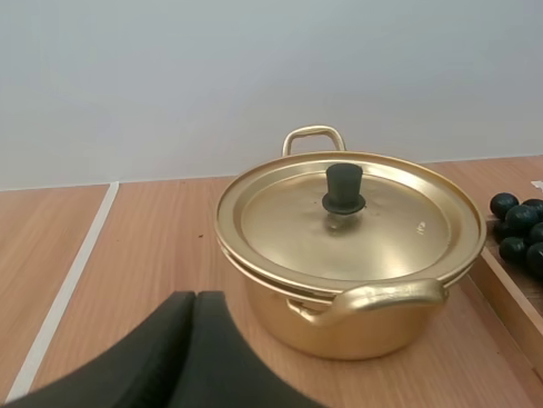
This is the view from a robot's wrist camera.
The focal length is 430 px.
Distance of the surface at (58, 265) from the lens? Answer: I'd say 0.363 m.
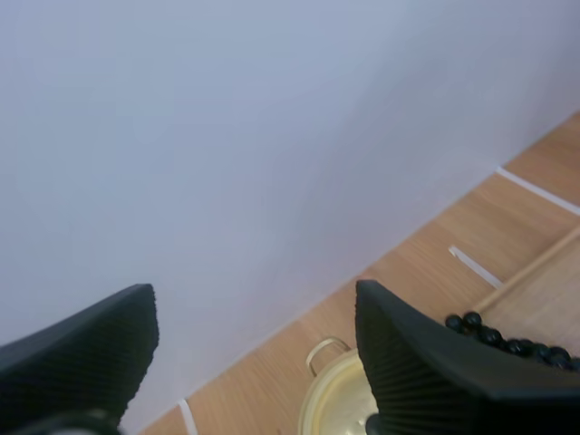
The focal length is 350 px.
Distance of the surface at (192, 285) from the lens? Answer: I'd say 0.390 m.
